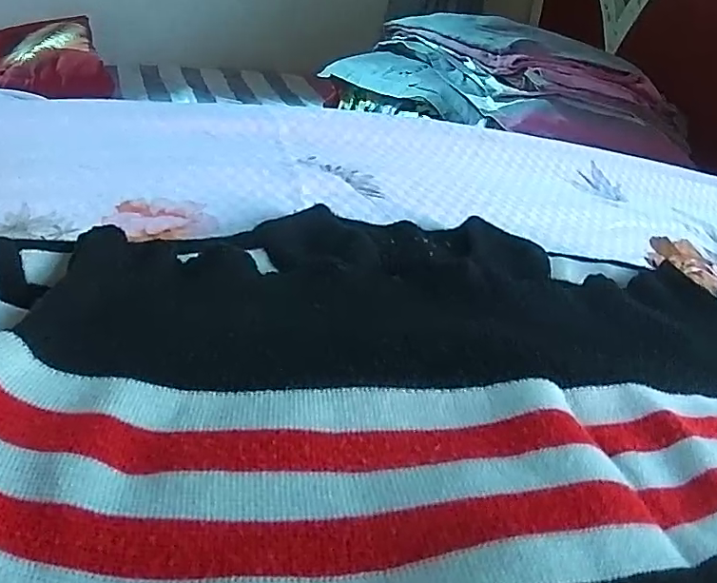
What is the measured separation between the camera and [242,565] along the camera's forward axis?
0.151 meters

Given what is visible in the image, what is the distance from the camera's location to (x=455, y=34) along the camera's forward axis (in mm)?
1248

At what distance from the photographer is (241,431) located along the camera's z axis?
0.192m

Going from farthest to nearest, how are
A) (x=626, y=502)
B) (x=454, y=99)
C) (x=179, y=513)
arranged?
(x=454, y=99)
(x=626, y=502)
(x=179, y=513)

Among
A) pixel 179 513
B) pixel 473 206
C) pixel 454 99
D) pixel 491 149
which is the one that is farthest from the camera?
pixel 454 99

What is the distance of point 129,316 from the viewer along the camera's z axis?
0.227 metres

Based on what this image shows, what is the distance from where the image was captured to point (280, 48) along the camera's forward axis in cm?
185.7

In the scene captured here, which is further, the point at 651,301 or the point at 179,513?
the point at 651,301

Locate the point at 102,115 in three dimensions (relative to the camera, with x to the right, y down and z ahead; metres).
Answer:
(-0.169, -0.127, 0.459)

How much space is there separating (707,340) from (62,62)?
1.314 m

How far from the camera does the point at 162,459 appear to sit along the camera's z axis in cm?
17.5

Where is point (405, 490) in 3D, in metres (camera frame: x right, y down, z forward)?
(0.013, 0.052, 0.184)

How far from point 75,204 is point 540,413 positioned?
0.809 feet

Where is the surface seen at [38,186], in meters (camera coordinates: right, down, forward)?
(-0.166, -0.061, 0.349)

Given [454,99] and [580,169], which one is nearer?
[580,169]

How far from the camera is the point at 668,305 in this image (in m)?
0.348

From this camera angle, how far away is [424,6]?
6.116 ft

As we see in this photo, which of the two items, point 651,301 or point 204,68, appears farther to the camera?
point 204,68

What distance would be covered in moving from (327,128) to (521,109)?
2.053 feet

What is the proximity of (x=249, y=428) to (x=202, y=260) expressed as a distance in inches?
4.03

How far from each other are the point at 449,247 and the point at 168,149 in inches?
7.13

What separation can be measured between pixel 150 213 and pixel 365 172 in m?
0.152

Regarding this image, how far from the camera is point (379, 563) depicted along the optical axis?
0.160 meters
